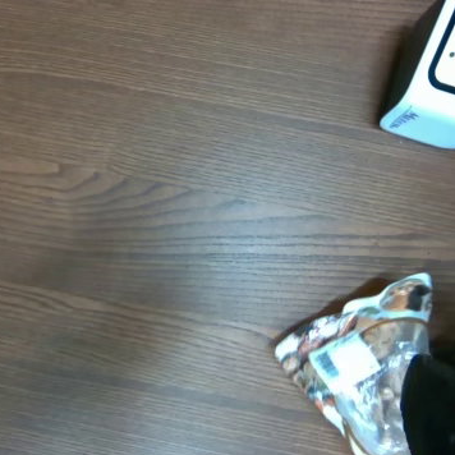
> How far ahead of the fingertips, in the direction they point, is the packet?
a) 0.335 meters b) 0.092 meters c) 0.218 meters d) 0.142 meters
c
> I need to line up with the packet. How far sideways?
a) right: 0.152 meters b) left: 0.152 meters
a
